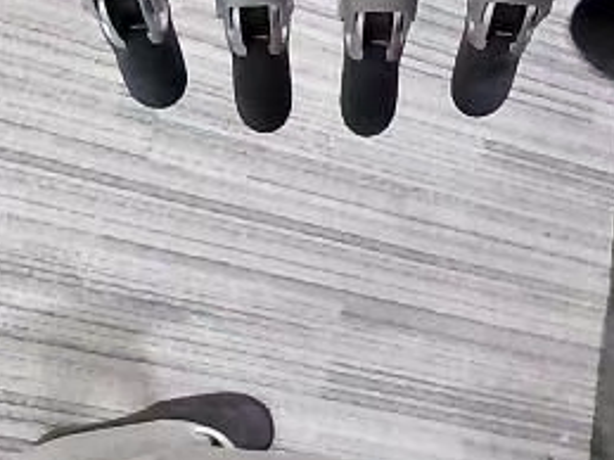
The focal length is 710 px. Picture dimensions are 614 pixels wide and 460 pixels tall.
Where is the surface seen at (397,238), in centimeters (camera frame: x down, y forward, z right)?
(0.8, 64.9, 8.3)

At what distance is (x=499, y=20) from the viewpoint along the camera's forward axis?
135 millimetres

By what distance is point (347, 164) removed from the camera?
655mm

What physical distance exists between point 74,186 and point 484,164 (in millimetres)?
367

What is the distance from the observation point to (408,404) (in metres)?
0.619

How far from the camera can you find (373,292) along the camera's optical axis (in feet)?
2.084

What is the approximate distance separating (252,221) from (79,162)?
150 mm

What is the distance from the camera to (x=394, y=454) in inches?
23.89

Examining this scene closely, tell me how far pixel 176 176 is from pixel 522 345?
1.135 feet

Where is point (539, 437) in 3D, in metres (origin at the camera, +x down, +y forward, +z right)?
(0.189, 0.632, 0.213)

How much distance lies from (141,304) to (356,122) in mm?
445

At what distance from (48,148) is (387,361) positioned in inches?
13.27

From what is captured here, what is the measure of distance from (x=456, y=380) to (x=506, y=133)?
0.240m

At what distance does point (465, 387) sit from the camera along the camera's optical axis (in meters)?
0.631

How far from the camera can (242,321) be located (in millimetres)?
609

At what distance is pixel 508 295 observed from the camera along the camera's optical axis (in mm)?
656

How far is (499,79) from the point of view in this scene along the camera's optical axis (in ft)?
0.521

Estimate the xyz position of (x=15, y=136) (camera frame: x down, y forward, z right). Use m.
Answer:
(-0.075, 0.607, -0.236)
